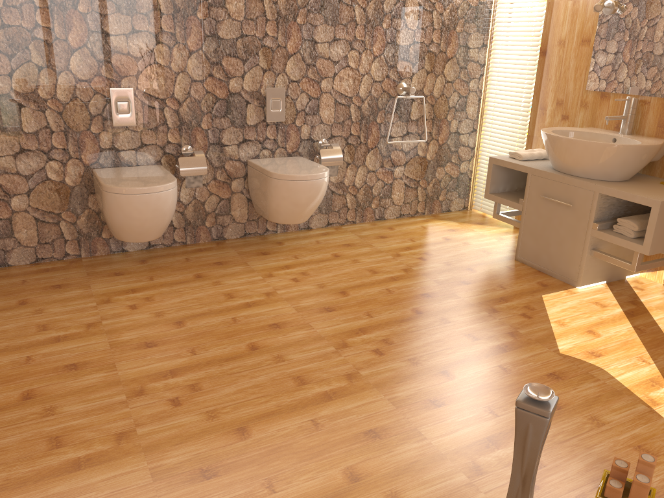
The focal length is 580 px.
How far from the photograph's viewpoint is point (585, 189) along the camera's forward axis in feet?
9.78

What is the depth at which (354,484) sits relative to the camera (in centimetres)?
166

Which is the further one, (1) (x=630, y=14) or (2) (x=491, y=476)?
(1) (x=630, y=14)

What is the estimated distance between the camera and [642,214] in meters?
3.14

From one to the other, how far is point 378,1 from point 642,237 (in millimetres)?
2076

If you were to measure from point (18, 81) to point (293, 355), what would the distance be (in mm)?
1935

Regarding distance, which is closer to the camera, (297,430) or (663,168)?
(297,430)

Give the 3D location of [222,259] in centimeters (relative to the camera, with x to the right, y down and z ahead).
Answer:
(-63, 6, 332)

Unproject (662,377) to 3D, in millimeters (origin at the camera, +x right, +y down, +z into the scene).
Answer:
(1307, 507, 2275)

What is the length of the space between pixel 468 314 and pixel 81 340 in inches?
68.1

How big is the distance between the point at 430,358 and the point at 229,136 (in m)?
1.85

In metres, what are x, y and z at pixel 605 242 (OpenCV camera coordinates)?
(1.46, -0.03, 3.06)

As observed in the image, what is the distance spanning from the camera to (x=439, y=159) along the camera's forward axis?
13.8 ft

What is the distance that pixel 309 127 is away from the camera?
3.64 m

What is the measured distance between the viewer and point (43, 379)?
2.11 m

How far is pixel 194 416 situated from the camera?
6.34 feet

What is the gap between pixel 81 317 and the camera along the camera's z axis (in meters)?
2.58

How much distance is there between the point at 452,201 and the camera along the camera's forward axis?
14.4 ft

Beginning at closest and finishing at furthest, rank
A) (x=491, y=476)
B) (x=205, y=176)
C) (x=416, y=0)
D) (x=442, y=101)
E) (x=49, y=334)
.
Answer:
(x=491, y=476)
(x=49, y=334)
(x=205, y=176)
(x=416, y=0)
(x=442, y=101)

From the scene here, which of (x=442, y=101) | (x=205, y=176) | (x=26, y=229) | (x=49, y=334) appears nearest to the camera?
(x=49, y=334)

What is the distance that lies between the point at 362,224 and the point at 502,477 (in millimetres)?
2514

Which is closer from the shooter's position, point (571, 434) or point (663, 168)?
point (571, 434)

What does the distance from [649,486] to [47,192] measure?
295cm
